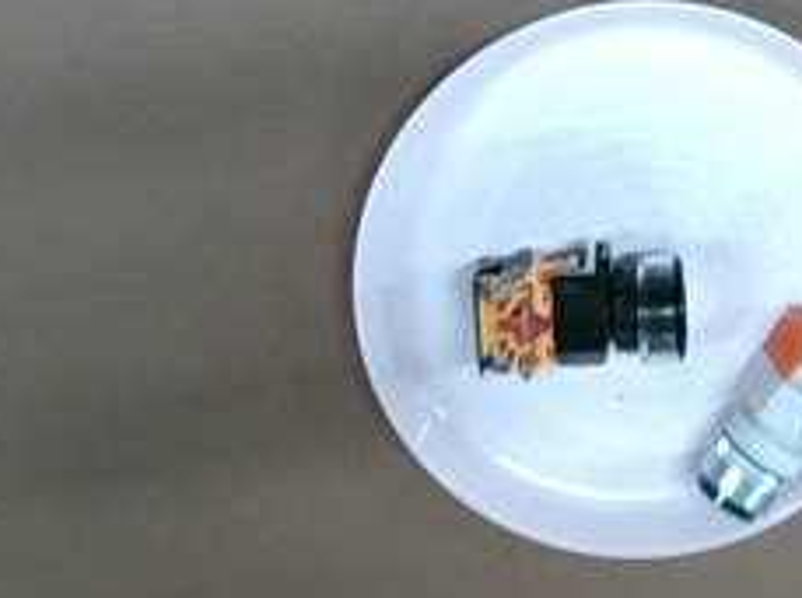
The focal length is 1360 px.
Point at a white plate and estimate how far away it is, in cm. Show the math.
Location: (646, 124)
Endpoints: (514, 528), (766, 24)
Size in the image = sqrt((766 - 514)^2 + (528 - 24)^2) = 563 px
Physical size: about 18.5 cm
Distance from the camera = focal length * physical size / size in the image = 1360 * 18.5 / 563 = 44.7 cm
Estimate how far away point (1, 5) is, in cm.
42.6
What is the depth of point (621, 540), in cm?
45.8
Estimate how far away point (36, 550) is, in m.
0.470
